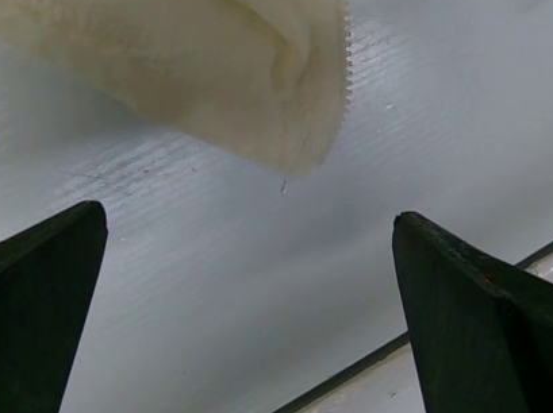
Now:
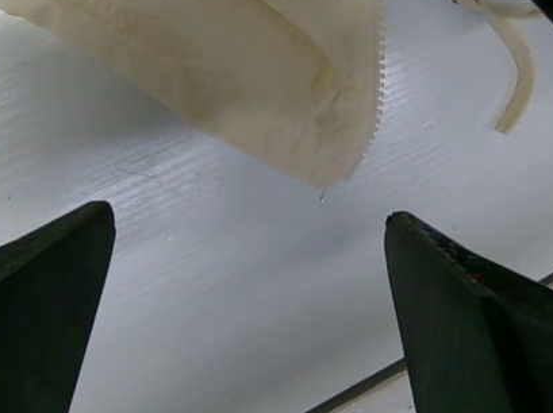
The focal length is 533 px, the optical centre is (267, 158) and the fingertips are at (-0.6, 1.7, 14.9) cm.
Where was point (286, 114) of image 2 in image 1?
[247, 101]
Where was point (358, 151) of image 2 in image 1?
[329, 134]
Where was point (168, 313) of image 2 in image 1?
[130, 315]
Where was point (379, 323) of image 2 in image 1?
[356, 310]
